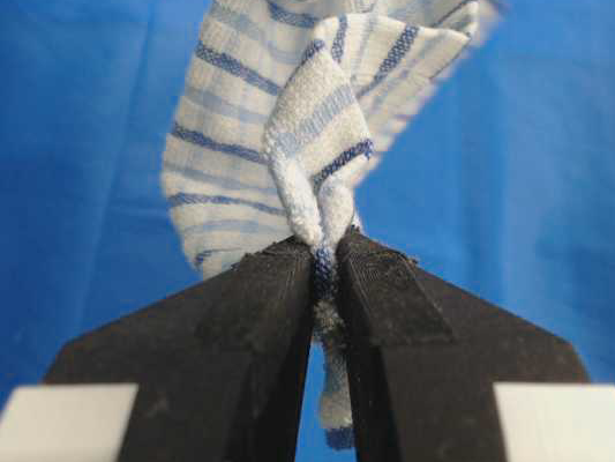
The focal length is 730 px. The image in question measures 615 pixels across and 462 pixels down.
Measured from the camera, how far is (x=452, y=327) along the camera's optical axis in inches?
3.83

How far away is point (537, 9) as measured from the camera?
2.287 ft

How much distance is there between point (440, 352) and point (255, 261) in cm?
5.3

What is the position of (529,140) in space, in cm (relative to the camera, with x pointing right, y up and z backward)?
(19.4, 7.9, -63.9)

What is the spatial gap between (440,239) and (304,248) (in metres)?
0.466

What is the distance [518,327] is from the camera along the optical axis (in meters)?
0.095

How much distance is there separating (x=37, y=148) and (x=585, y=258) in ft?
1.533

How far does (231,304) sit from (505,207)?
1.742 ft

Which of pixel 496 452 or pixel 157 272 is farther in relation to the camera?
pixel 157 272

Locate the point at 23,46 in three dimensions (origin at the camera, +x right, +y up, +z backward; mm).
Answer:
(-261, 169, -674)

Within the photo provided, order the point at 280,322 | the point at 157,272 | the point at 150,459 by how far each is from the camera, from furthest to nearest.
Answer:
the point at 157,272, the point at 280,322, the point at 150,459

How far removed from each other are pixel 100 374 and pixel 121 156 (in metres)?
0.566

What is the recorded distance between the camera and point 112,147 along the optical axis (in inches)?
24.83

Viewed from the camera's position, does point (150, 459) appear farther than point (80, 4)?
No

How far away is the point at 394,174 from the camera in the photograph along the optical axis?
62.0 centimetres

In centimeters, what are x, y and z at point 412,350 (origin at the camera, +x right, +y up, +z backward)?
(1.3, -1.5, -9.2)

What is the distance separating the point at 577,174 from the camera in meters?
0.626

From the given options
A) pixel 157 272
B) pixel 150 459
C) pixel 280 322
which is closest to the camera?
pixel 150 459

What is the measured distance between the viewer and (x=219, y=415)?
82 mm

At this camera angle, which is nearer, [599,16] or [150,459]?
[150,459]

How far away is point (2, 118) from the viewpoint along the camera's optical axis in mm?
643

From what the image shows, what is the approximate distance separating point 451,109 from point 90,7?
0.350 metres

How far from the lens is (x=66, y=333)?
55.8 centimetres
